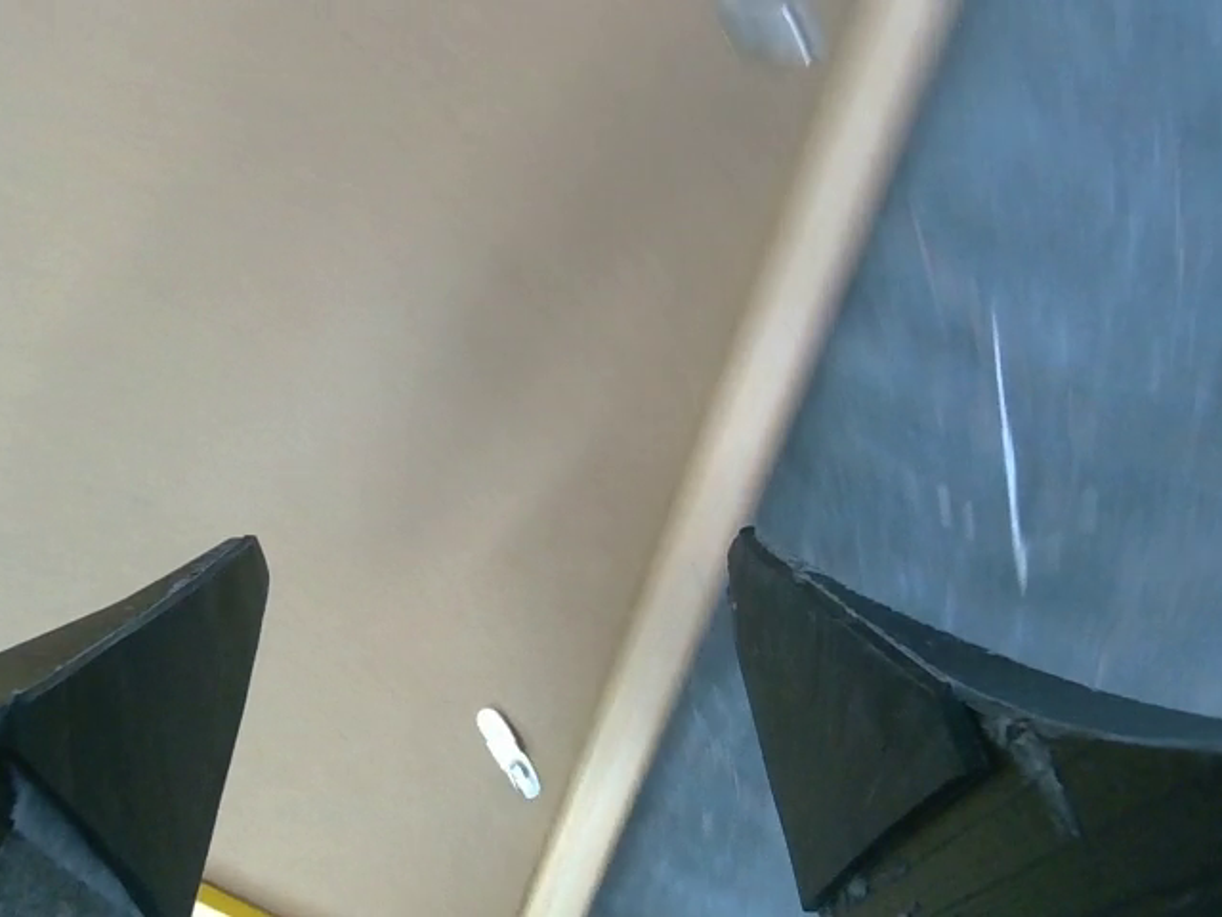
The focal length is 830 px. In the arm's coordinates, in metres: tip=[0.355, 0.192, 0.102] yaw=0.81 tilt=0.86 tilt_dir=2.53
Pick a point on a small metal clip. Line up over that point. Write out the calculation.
Small metal clip: at (508, 751)
Spot straight below the gripper: (549, 508)
Error right in the picture ≈ -0.012 m
Error up in the picture ≈ -0.072 m
Picture right, in the arm's axes = (cos(yaw), sin(yaw)) = (cos(0.81), sin(0.81)) = (0.689, 0.724)
Picture up, in the arm's axes = (-sin(yaw), cos(yaw)) = (-0.724, 0.689)
Move = error right * picture right + error up * picture up = -0.012 * (0.689, 0.724) + (-0.072) * (-0.724, 0.689) = (0.044, -0.058) m
New position = tip + move = (0.355, 0.192) + (0.044, -0.058) = (0.399, 0.134) m
Length of the move = sqrt(0.044^2 + (-0.058)^2) = 0.073 m
Lined up before the move (within 0.02 m)? 0.073 >= 0.02, so no
